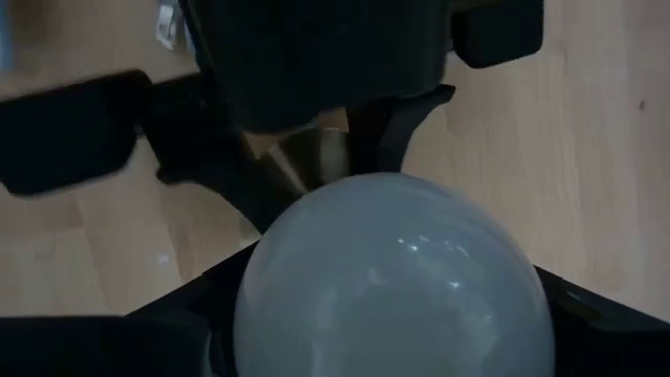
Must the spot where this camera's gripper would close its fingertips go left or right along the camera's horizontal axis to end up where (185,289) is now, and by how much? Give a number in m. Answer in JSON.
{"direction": "left", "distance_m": 0.041}

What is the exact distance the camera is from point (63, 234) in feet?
0.592

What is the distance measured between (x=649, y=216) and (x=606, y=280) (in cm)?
5.2

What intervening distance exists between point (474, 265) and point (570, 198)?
0.199m

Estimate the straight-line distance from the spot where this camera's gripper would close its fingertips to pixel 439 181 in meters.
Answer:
0.111

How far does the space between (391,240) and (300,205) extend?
22 mm

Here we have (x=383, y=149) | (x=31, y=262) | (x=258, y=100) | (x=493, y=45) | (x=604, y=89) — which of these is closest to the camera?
(x=258, y=100)

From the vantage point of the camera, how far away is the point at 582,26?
209 mm

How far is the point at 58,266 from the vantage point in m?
0.181

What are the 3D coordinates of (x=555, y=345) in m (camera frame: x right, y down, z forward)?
(0.041, 0.029, 0.064)

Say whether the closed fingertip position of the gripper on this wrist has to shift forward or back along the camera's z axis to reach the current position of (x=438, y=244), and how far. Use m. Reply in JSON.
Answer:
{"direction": "back", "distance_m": 0.047}

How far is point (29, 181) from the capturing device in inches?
3.73

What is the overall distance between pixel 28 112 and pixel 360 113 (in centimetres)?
10.9

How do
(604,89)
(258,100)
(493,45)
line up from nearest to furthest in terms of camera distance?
(258,100)
(493,45)
(604,89)

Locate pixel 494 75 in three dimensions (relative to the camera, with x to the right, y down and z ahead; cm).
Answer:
(9.5, -6.9, 20.5)

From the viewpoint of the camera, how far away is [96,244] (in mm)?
183

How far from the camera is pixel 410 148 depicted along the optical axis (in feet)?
0.662

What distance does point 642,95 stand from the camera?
0.717 ft

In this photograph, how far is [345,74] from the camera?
0.061 metres

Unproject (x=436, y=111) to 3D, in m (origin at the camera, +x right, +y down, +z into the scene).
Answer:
(0.058, -0.047, 0.202)

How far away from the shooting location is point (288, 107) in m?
0.062

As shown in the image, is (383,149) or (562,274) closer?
(383,149)

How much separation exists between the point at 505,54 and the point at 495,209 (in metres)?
0.115

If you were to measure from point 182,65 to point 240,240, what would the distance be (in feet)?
0.325

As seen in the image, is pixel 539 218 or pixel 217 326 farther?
pixel 539 218

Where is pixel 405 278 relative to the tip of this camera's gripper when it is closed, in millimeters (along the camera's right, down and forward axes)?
(1, -3, -50)

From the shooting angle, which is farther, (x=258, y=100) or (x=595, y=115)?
(x=595, y=115)
